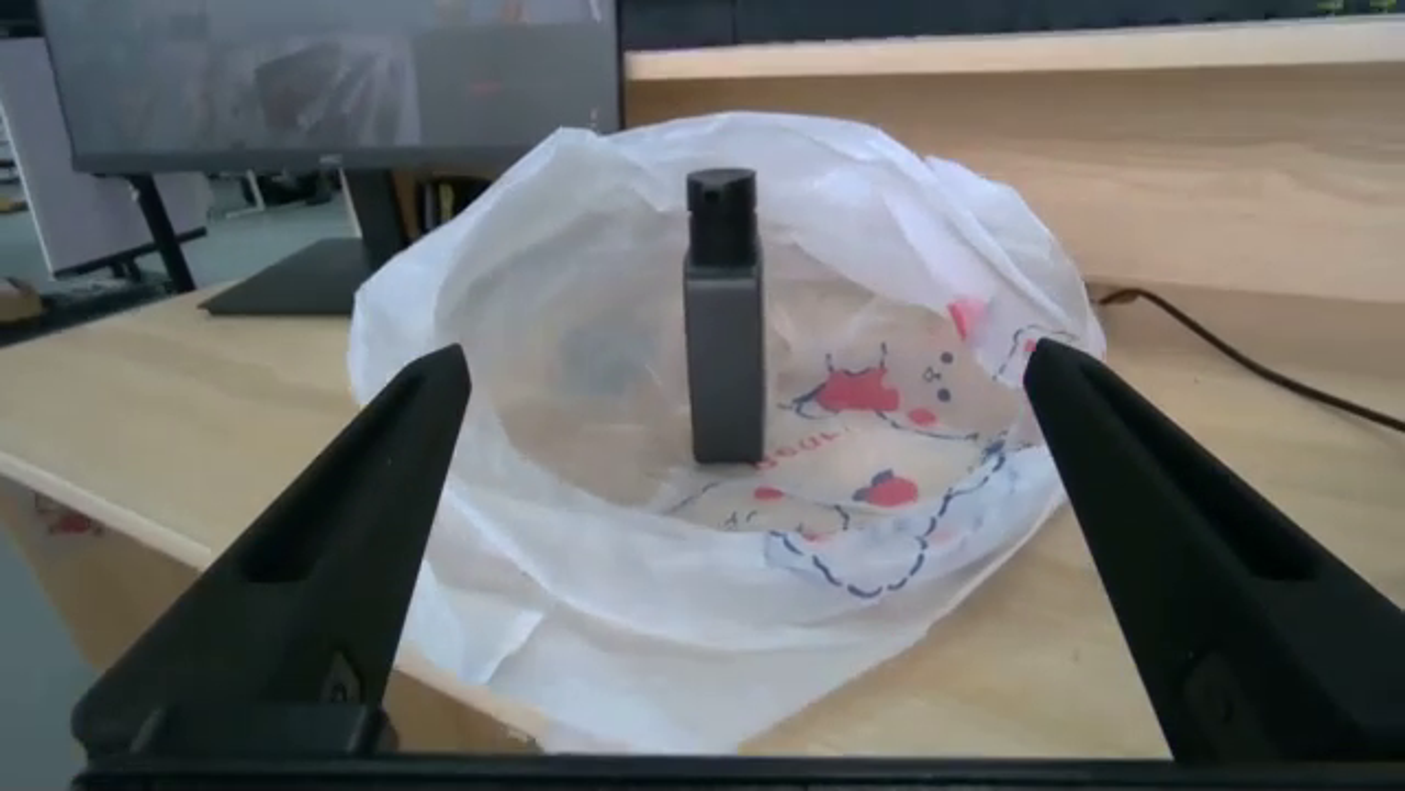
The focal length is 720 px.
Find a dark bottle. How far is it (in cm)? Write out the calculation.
Position in the image: (725, 295)
Edges: (725, 170), (725, 462)
Size in the image = 462 − 170 = 292 px
Physical size ≈ 13.8 cm
Distance = focal length × physical size / size in the image = 720 × 13.8 / 292 = 34.0 cm
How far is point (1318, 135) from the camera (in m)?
0.464
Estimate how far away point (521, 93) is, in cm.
55.3
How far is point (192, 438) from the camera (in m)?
0.413
